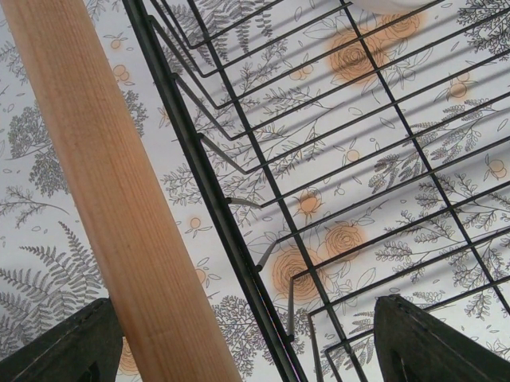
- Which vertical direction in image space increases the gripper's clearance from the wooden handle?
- Down.
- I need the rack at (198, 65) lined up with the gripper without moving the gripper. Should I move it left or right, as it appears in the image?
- Right.
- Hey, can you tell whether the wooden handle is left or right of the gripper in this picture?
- Left.
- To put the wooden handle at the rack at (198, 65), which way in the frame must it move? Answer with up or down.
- Up.
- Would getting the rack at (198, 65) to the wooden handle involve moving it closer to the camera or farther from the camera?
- Closer.
